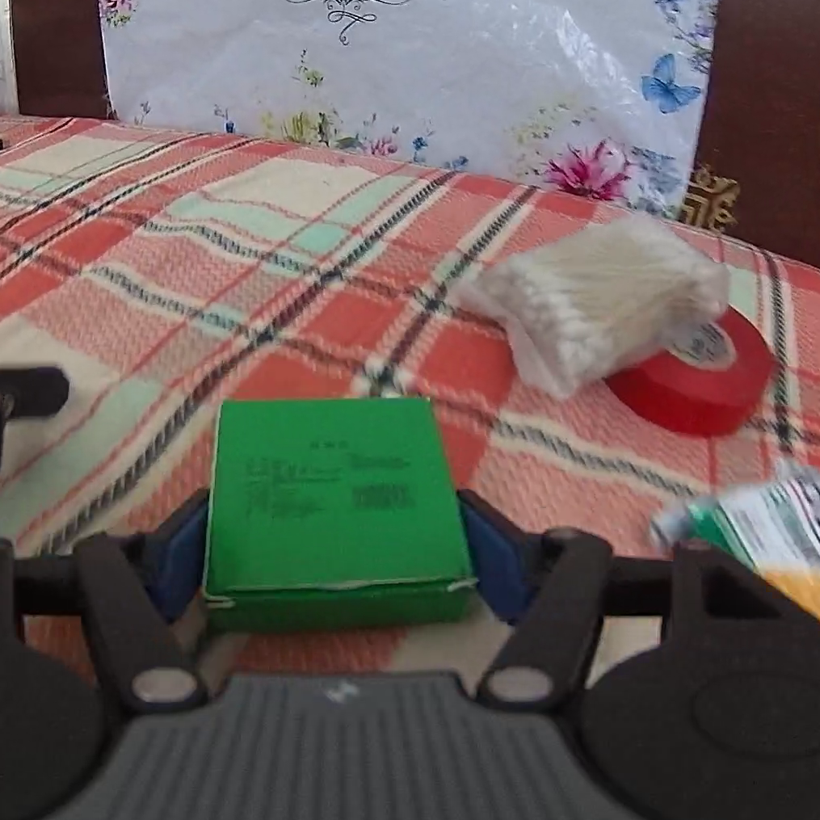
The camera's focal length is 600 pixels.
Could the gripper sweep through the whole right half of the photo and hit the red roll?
Yes
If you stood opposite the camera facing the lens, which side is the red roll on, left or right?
Left
